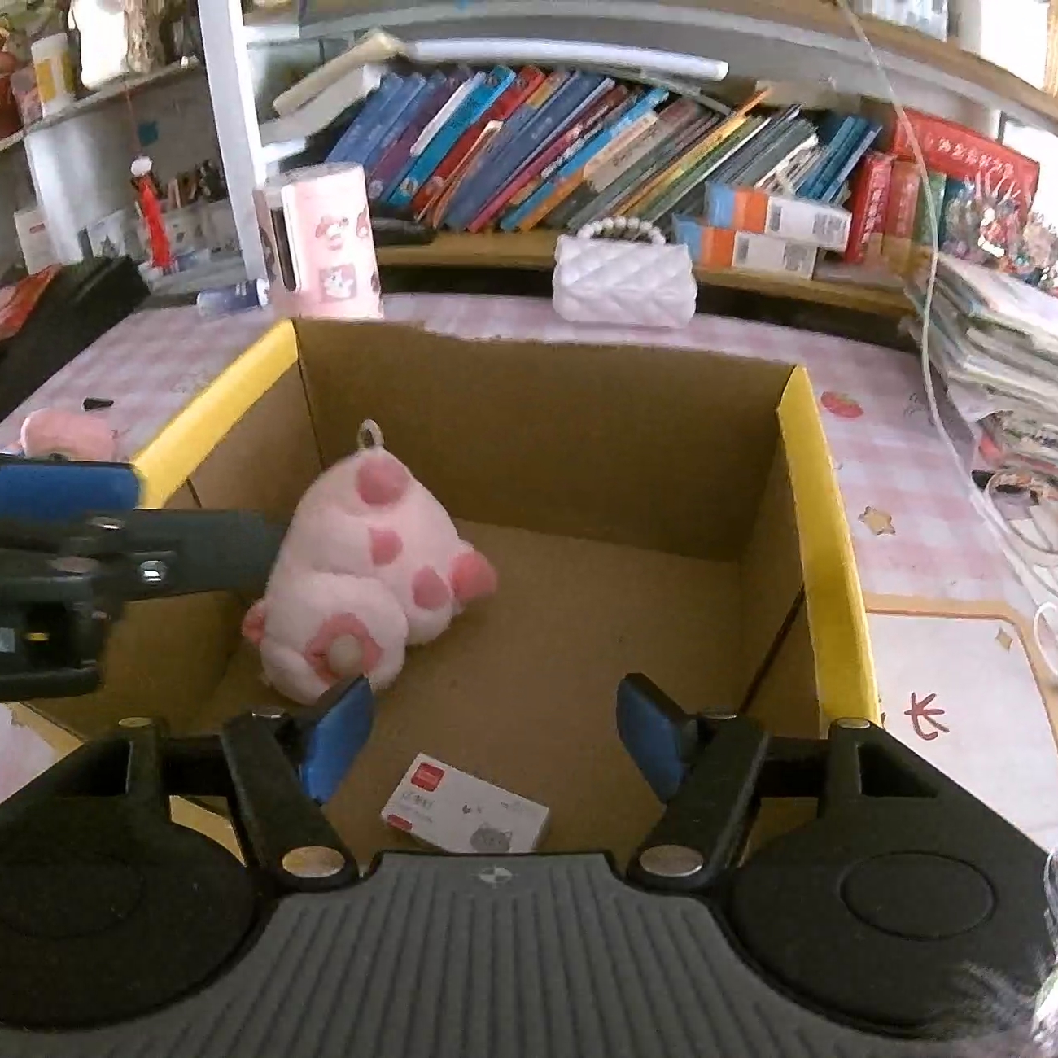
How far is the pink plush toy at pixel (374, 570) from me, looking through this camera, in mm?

215 mm

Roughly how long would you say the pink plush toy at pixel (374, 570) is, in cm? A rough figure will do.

9 cm

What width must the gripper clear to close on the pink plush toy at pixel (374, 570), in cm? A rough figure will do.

6 cm

